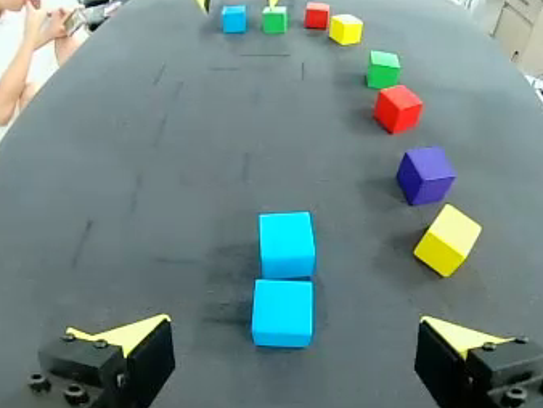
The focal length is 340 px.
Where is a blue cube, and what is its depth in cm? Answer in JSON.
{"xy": [283, 304], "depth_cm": 17.1}
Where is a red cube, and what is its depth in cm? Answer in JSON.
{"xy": [397, 110], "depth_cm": 28.0}
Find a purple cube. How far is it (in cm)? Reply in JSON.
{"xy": [426, 175], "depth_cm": 22.9}
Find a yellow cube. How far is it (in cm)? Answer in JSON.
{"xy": [444, 248], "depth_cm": 19.8}
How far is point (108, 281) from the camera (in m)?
0.200
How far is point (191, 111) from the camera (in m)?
0.308
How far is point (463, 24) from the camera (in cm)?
50.7
